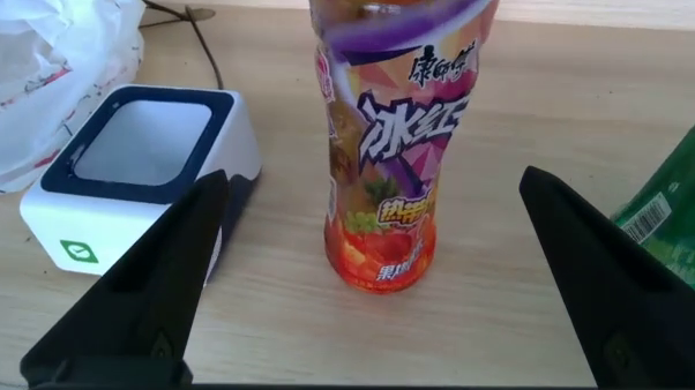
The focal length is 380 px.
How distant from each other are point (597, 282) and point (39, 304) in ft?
0.929

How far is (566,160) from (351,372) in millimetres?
240

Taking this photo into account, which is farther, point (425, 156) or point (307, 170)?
point (307, 170)

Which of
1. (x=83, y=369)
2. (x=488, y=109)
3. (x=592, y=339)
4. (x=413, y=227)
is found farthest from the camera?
(x=488, y=109)

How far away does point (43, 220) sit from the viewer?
20.7 cm

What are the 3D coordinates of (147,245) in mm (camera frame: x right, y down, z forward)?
(-45, 11, 85)

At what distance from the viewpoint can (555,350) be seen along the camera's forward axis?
0.205 metres

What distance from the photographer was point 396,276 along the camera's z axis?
0.200m

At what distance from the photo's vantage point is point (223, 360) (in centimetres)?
20.3

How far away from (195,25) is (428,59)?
1.590 ft

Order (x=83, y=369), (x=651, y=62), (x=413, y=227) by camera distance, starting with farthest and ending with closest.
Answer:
(x=651, y=62) → (x=413, y=227) → (x=83, y=369)

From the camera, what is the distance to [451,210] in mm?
274

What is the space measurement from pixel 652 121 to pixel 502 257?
22.8cm

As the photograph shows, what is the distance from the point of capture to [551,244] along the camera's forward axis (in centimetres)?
10.5

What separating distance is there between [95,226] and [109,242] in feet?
0.037

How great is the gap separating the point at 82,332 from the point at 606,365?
10.5 centimetres

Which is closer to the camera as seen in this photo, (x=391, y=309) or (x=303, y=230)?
(x=391, y=309)

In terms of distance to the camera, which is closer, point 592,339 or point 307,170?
point 592,339

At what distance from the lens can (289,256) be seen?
0.247 meters

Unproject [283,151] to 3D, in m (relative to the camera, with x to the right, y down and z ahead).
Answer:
(-0.054, -0.036, 0.319)

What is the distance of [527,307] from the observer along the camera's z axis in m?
0.222

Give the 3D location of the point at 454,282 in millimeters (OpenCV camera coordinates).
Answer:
(65, 54, 234)

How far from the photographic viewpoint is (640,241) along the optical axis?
20.3 cm
